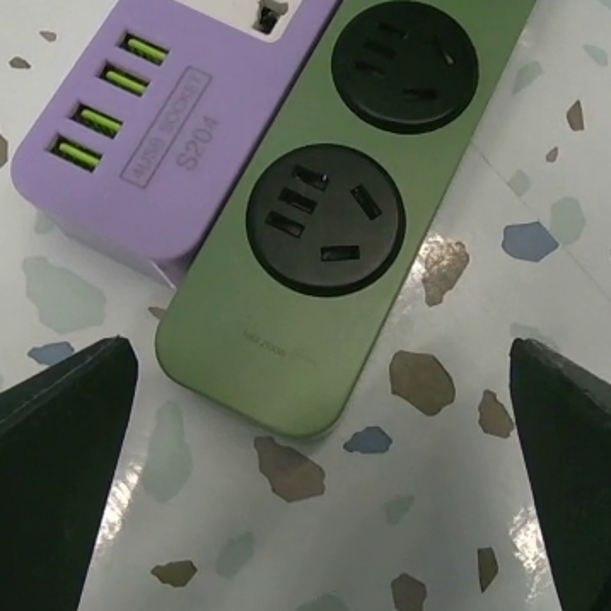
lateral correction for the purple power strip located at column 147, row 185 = left
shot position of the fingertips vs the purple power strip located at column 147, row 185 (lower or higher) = lower
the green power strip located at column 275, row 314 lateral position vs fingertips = 0.01 metres to the left
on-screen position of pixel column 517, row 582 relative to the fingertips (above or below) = below
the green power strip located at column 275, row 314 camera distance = 0.15 metres
